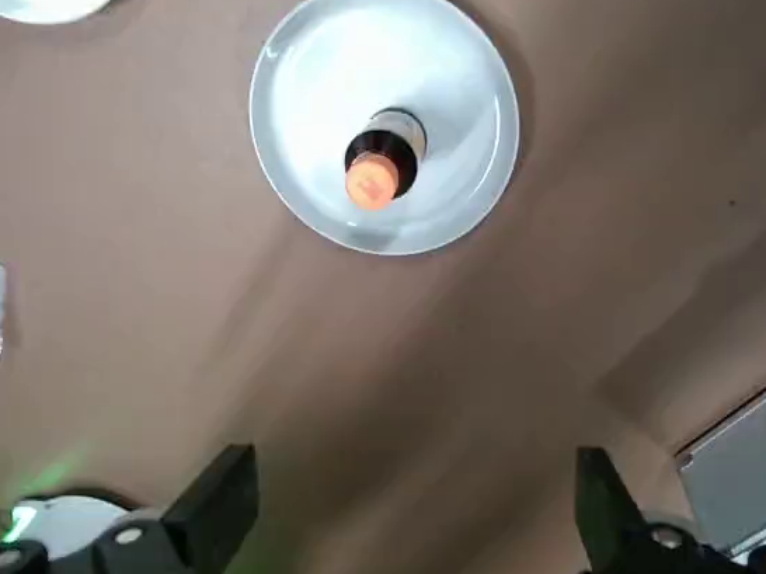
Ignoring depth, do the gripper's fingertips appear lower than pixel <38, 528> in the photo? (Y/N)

N

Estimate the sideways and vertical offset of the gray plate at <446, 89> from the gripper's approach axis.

right: 3 millimeters, up: 151 millimeters

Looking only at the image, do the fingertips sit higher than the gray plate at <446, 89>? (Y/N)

N

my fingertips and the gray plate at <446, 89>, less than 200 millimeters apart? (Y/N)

N

